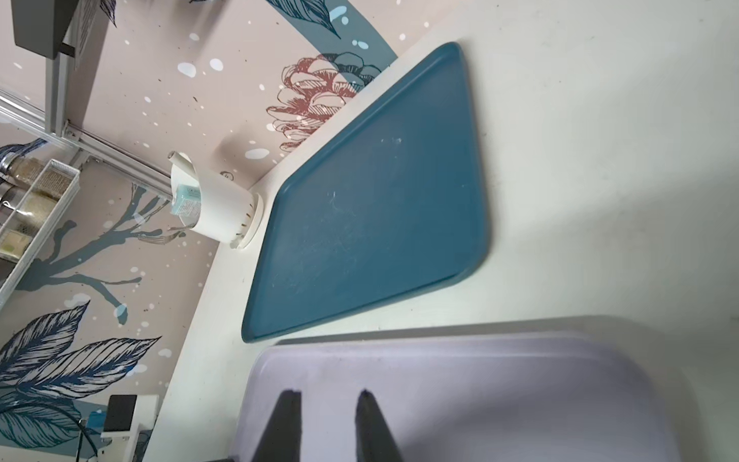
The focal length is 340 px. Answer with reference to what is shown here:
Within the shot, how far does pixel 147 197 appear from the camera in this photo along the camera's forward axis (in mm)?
784

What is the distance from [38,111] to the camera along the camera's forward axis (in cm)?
63.4

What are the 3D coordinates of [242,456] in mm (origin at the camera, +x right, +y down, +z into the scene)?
(-142, 230, 372)

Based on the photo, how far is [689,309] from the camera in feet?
0.568

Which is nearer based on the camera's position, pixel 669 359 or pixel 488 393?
pixel 669 359

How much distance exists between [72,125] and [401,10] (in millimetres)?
742

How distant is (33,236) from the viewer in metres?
0.546

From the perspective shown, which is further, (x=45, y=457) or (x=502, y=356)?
(x=45, y=457)

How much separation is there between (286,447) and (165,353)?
836mm

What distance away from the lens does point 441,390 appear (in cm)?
23.8

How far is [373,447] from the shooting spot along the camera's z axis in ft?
0.246

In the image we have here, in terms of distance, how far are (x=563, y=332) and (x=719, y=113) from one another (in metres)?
0.128

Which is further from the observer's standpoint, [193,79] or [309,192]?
[193,79]

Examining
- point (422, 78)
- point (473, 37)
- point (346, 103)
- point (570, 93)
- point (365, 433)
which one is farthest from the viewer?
point (346, 103)

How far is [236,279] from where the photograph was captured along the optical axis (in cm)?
62.1

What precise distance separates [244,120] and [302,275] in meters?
0.370

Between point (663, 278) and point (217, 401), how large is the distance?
1.648 ft

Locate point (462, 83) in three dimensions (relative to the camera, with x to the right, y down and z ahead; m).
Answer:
(0.088, -0.135, 0.341)

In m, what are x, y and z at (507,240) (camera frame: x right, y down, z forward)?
(0.092, 0.005, 0.249)

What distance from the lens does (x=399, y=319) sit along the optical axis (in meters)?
0.290

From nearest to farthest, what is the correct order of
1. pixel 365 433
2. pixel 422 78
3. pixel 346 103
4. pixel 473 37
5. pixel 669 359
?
pixel 365 433 → pixel 669 359 → pixel 473 37 → pixel 422 78 → pixel 346 103

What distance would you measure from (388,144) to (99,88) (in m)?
0.611

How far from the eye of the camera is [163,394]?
72.2 centimetres
